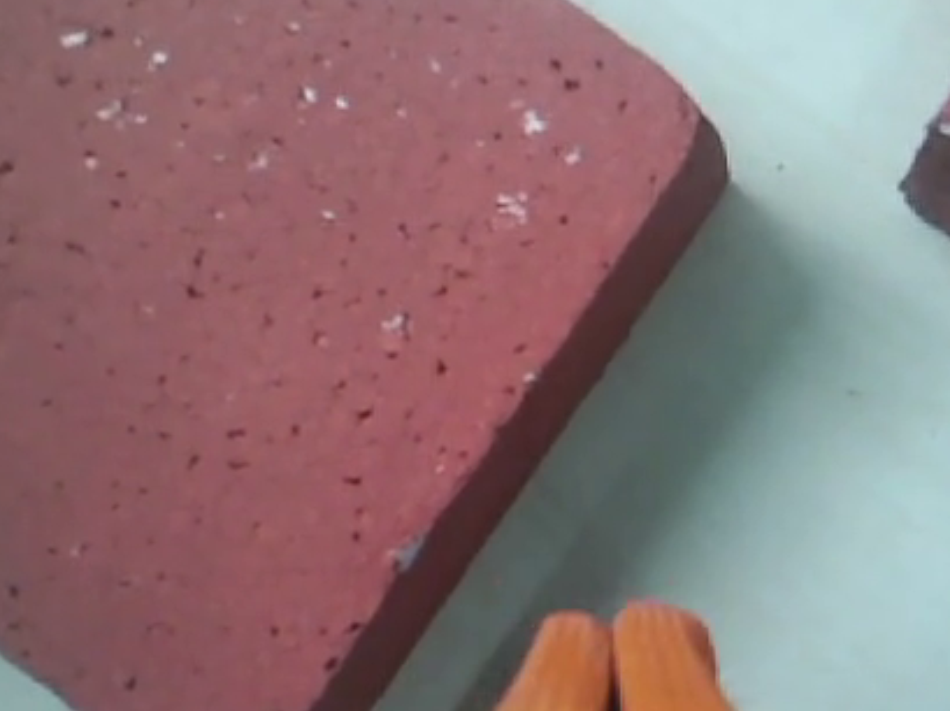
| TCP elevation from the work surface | 8 centimetres. |
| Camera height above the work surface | 20 centimetres. |
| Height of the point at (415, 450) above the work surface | 5 centimetres. |
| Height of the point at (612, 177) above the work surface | 5 centimetres. |
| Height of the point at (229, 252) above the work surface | 5 centimetres. |
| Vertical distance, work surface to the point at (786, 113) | 0 centimetres. |
